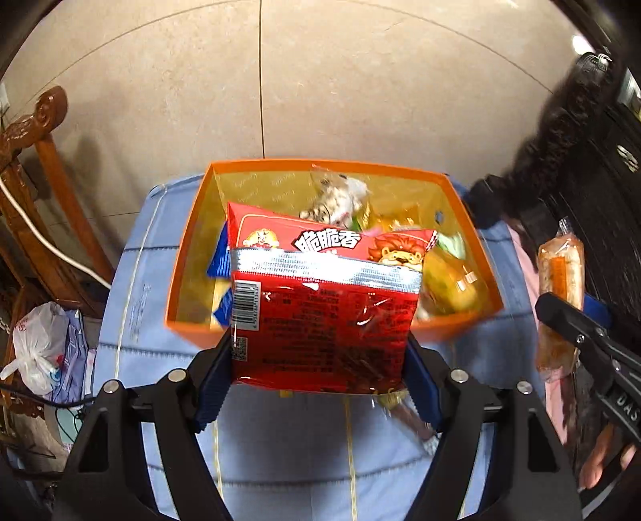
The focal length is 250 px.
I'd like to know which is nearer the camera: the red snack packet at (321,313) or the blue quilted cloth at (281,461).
red snack packet
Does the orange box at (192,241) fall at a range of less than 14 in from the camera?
Yep.
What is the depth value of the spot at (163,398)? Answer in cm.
6.3
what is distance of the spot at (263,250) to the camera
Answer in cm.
10.5
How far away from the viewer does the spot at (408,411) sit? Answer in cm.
24.5
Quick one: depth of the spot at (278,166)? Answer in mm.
304
